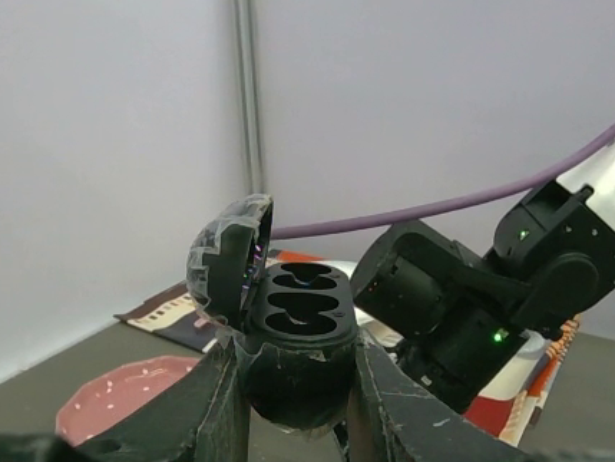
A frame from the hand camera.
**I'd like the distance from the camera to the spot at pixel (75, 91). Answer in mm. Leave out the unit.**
719

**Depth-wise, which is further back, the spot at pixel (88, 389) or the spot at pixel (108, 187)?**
spot at pixel (108, 187)

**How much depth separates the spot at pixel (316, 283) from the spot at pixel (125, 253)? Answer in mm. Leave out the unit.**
680

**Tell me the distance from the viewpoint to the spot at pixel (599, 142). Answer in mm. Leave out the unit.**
349

